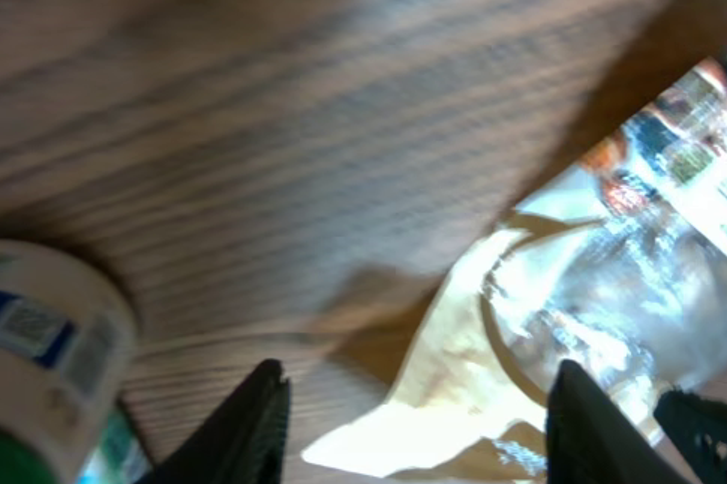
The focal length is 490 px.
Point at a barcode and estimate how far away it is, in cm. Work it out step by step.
Location: (93, 346)
Edge pixels: (73, 347), (105, 363)
Size in the image = √((105 - 73)² + (363 - 347)²) = 36 px
Actual size ≈ 1.1 cm
Depth = focal length · actual size / size in the image = 490 · 1.1 / 36 = 15.0 cm
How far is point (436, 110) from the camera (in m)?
0.15
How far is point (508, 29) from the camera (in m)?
0.14
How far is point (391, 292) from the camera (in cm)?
18.2
